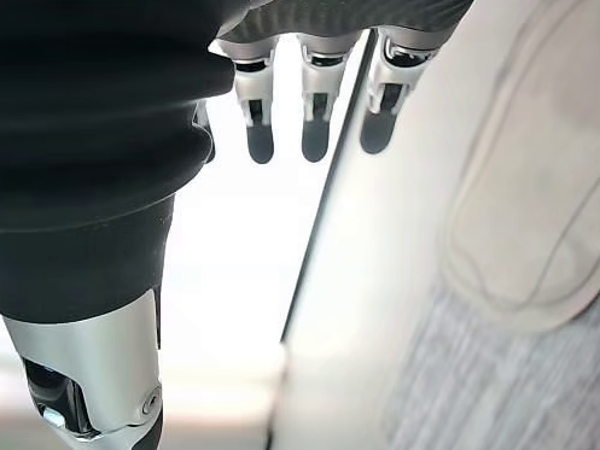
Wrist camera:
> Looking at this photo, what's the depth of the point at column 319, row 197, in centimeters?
I'd say 198.3 cm.
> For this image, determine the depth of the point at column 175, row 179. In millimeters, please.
59 mm or so.
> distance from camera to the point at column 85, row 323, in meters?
Looks like 0.065 m.
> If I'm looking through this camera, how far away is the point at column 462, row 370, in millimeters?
Looks like 939 mm.
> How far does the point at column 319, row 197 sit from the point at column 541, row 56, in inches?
approx 46.6 in
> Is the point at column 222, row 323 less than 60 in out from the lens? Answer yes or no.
No
